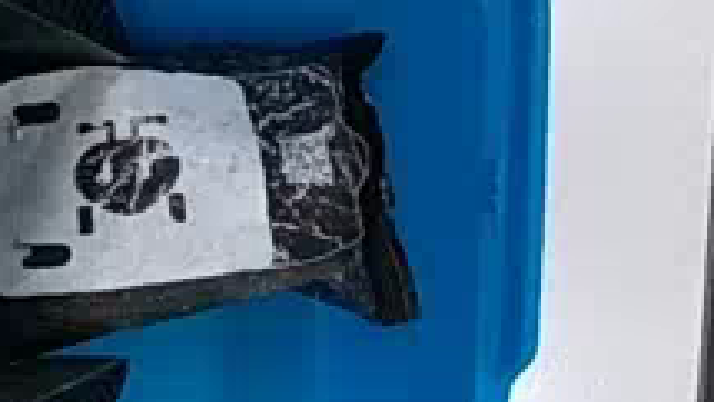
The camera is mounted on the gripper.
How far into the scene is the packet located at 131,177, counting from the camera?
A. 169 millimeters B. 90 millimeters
A.

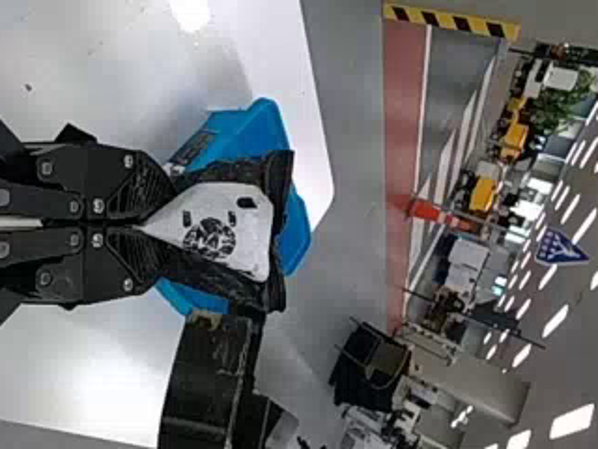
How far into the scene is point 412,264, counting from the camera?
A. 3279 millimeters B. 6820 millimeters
B.

